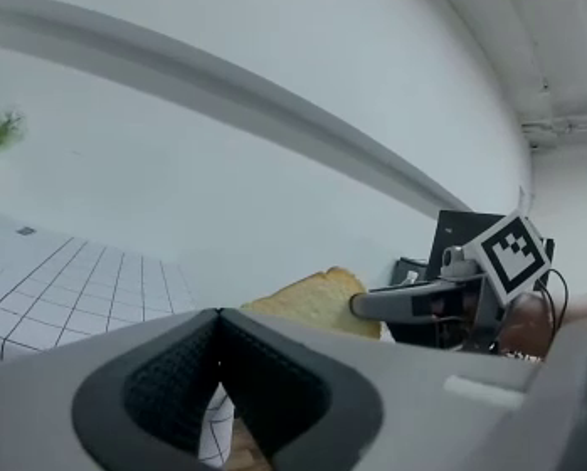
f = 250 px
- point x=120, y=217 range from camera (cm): 73.4
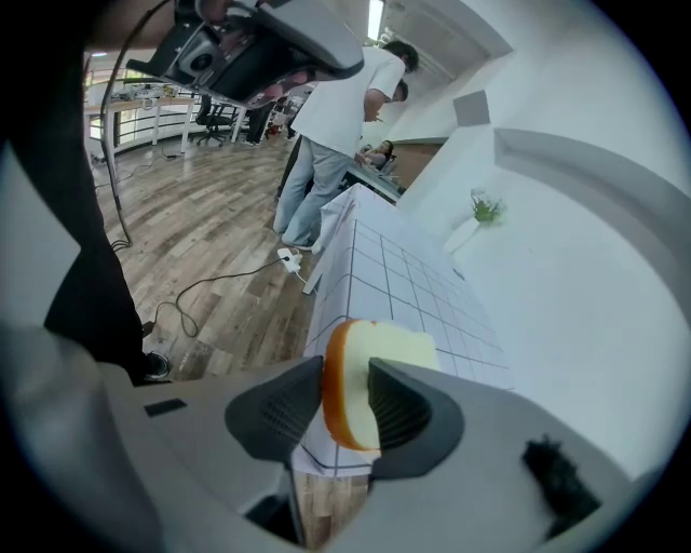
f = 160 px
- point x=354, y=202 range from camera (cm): 44.9
